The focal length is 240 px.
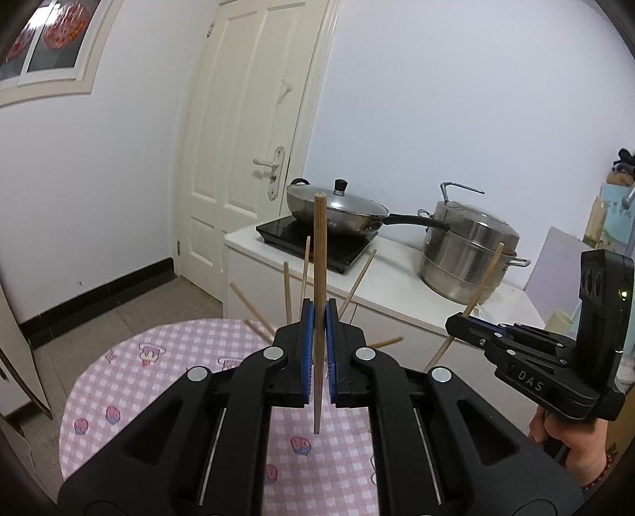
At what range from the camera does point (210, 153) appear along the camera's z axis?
122.2cm

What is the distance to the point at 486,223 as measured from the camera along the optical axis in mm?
505

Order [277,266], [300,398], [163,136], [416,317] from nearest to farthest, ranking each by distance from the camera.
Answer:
[300,398] < [416,317] < [277,266] < [163,136]

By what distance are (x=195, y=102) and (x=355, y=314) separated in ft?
4.847

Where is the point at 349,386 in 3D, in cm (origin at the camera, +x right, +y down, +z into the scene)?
(0.9, 4.3, 6.6)

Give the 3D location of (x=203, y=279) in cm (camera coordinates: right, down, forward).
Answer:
(-78.5, 23.3, 153.2)

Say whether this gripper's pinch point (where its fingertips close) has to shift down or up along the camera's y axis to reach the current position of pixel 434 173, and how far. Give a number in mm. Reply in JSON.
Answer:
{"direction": "up", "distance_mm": 297}

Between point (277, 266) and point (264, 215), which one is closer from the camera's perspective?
point (277, 266)

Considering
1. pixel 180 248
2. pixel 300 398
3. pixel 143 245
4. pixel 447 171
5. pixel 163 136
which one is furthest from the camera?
pixel 180 248

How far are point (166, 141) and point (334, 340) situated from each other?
1682 mm

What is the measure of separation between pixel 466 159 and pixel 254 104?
971 millimetres

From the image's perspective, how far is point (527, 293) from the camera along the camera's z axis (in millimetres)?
735

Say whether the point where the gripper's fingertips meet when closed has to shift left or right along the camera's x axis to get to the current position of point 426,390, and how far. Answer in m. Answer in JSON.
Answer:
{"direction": "right", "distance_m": 0.034}

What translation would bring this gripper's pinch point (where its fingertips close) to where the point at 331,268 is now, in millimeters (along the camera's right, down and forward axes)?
(32, 24, 474)

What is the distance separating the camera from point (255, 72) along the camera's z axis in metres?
0.982

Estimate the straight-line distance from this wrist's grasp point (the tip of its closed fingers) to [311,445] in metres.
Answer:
0.265

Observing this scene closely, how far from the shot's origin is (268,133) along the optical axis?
104.4cm

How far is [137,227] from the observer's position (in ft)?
4.199

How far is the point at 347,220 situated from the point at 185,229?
1295 mm

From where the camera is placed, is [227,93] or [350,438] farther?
[227,93]

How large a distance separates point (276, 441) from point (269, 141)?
110.9 cm

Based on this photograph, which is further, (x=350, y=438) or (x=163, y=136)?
(x=163, y=136)

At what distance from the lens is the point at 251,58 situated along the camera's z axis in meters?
0.968

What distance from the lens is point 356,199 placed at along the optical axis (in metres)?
0.760

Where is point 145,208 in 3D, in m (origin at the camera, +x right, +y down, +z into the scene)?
(-1.128, -0.237, 1.298)

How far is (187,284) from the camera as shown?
5.216 feet

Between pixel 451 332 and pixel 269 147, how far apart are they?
1.082 metres
